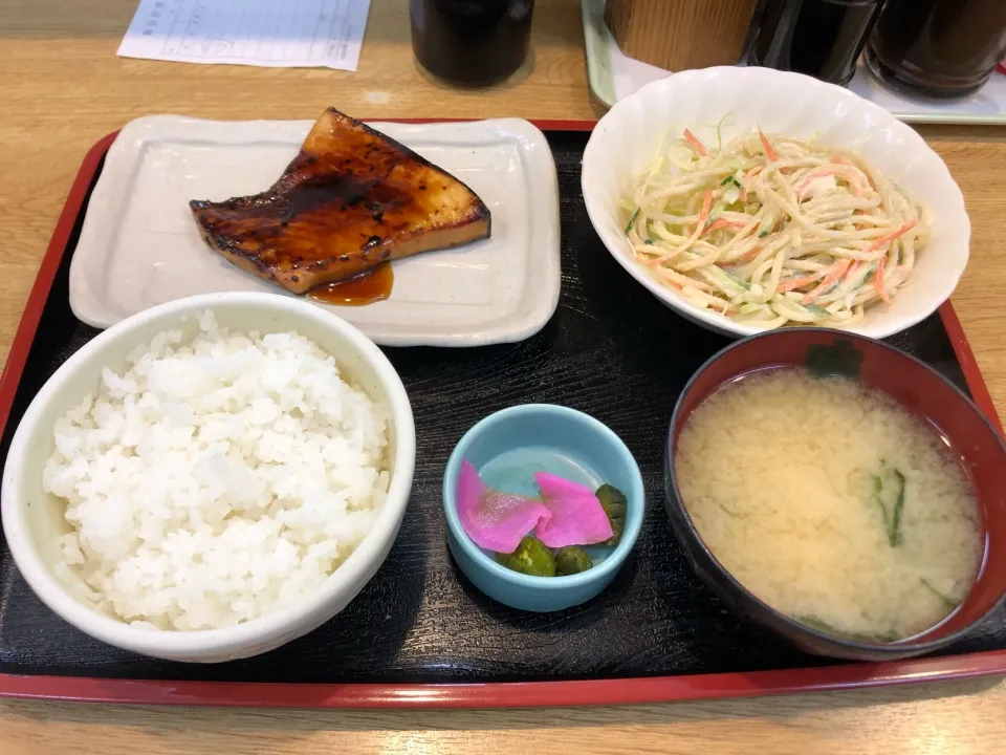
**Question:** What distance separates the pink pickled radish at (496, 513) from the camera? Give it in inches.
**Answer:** 12.6 in

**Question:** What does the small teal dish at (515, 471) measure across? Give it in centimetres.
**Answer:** 6.9 cm

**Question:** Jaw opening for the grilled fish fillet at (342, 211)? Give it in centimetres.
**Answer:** 7.0 cm

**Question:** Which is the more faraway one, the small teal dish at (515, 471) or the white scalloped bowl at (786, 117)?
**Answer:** The white scalloped bowl

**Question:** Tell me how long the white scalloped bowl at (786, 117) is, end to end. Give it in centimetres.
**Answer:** 16.3 cm

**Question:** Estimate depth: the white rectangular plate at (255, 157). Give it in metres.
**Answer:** 0.435 m

